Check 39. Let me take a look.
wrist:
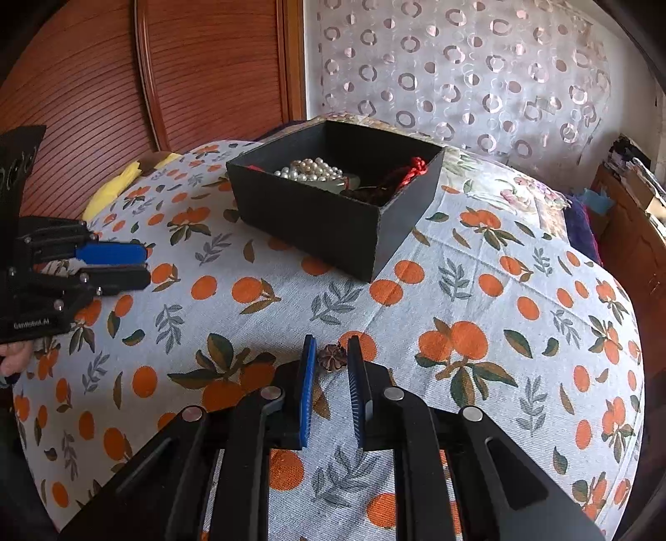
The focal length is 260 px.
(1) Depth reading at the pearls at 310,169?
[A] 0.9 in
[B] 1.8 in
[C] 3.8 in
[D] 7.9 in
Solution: D
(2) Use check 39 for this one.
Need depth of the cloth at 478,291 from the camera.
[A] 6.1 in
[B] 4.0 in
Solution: A
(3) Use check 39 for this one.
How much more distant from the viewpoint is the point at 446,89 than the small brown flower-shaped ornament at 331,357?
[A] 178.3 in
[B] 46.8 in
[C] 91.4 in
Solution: B
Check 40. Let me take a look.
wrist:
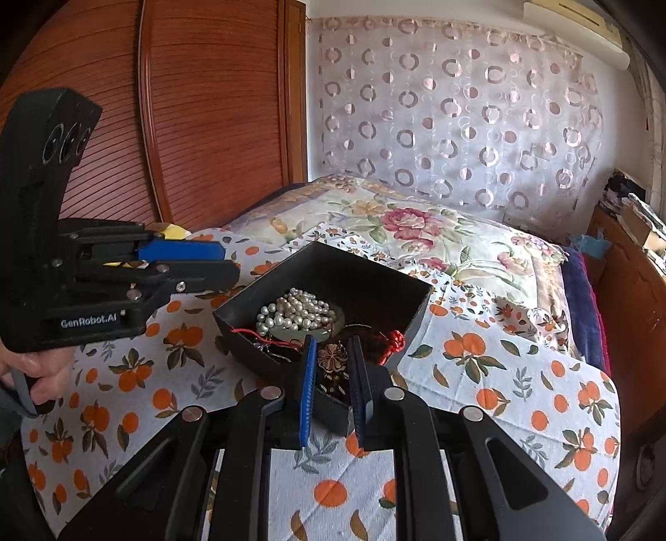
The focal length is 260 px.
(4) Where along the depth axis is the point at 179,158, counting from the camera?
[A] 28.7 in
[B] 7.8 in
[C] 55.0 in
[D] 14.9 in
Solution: A
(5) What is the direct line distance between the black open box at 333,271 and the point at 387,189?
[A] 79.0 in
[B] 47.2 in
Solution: B
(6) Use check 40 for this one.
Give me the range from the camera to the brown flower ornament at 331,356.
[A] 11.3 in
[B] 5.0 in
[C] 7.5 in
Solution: C
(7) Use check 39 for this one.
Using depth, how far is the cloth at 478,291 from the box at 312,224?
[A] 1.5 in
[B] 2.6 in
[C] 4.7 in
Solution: C
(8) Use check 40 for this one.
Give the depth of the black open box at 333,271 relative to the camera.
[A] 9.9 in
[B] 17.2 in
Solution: A
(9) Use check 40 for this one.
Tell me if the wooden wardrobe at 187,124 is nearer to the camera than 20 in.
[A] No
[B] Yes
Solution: A
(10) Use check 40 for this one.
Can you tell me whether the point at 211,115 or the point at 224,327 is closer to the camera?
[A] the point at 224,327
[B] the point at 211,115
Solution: A
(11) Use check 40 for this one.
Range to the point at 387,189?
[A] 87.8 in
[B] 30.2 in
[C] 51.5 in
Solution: C
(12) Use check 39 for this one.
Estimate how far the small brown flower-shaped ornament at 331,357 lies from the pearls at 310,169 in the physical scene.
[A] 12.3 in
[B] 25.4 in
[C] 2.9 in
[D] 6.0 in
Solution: D
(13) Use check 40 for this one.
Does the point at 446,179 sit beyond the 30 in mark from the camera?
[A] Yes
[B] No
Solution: A
